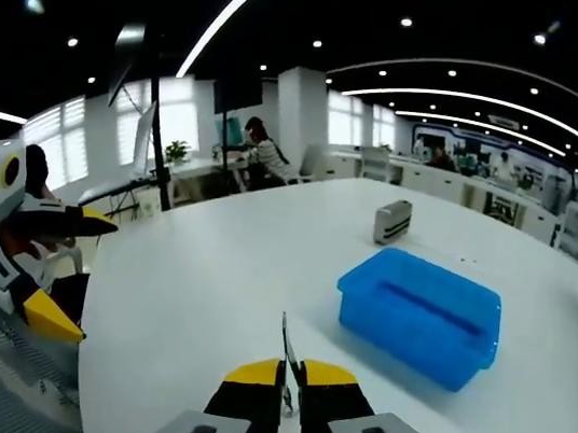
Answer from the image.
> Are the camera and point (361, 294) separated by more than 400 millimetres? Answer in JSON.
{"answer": false}
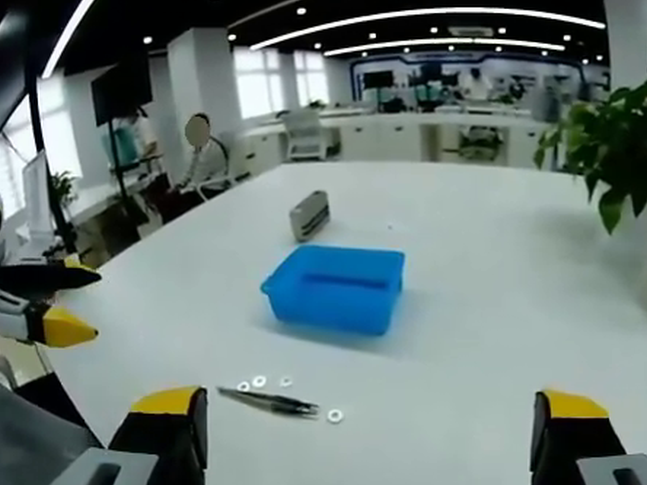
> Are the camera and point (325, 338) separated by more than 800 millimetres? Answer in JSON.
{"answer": false}
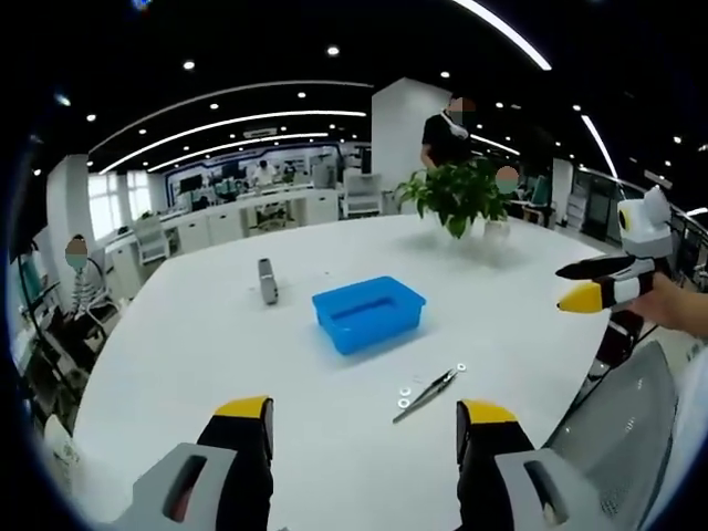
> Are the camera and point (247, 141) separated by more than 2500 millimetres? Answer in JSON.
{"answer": true}
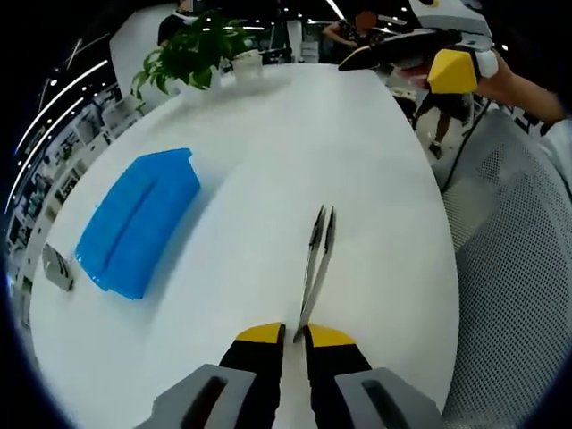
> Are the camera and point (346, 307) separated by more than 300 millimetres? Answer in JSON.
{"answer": false}
